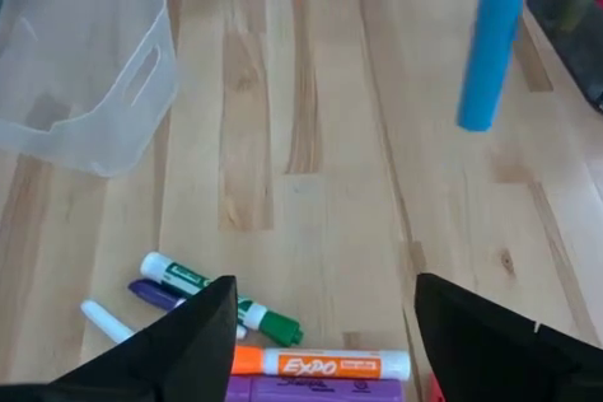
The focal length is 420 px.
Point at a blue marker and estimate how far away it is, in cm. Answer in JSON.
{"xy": [498, 59], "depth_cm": 17.8}
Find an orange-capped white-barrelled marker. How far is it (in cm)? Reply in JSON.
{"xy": [257, 361], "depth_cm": 25.9}
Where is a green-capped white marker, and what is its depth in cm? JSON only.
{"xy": [162, 269], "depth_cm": 28.4}
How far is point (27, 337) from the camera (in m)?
0.279
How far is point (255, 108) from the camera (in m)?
0.367
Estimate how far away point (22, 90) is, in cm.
37.4
